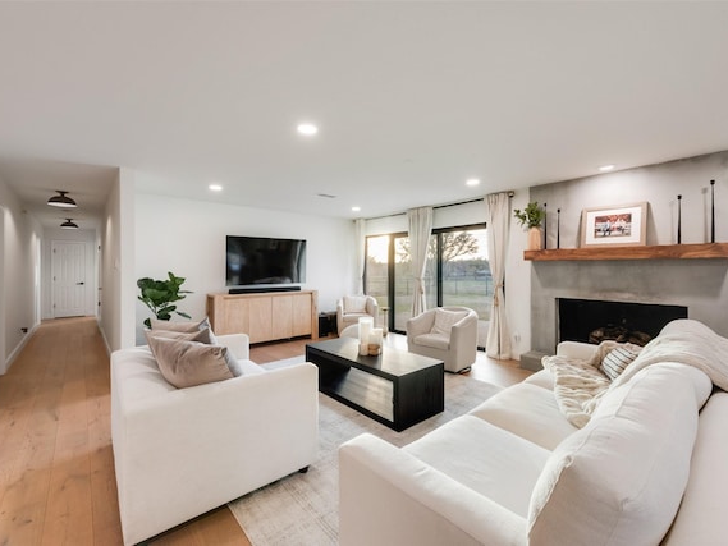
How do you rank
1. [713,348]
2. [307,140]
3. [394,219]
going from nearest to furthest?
[713,348], [307,140], [394,219]

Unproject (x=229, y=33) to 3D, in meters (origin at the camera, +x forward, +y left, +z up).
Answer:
(1.56, 0.62, 1.10)

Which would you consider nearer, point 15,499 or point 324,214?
point 15,499

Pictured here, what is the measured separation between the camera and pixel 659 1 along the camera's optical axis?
4.38 ft

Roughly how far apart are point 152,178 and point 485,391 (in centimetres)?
445

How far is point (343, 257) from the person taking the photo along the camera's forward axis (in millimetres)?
7154

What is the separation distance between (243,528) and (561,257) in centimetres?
393

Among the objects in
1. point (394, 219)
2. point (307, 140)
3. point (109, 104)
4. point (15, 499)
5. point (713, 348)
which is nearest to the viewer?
point (713, 348)

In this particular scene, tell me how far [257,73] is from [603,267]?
12.8 ft

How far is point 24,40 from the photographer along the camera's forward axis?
5.30 ft

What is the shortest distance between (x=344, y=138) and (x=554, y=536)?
8.94 ft

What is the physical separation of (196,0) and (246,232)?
4721mm

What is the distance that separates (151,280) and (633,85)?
5.16 metres

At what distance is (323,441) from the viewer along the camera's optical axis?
2417 millimetres

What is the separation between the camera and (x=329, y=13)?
1.43 m

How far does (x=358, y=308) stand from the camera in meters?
6.21

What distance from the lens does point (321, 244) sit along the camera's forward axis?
22.4ft

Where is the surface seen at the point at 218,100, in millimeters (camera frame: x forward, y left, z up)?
(2175, 932, 1108)

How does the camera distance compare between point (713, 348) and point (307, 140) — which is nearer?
point (713, 348)

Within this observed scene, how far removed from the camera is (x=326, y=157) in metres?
3.25

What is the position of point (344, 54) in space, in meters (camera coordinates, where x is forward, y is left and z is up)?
(1.69, 0.09, 1.10)

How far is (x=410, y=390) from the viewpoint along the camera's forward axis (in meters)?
2.61

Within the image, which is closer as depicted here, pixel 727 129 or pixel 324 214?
pixel 727 129
